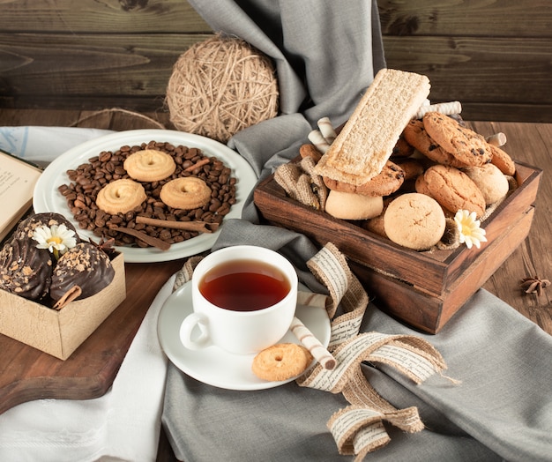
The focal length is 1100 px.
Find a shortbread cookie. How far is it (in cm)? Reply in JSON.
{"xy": [374, 127], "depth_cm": 105.1}
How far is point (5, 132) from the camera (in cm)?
133.4
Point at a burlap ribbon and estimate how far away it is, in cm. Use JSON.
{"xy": [356, 350], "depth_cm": 97.0}
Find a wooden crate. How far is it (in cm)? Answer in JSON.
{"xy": [407, 268], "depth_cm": 99.2}
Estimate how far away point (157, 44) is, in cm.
155.9
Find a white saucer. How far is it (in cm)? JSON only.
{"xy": [219, 358], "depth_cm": 96.4}
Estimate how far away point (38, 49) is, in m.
1.58
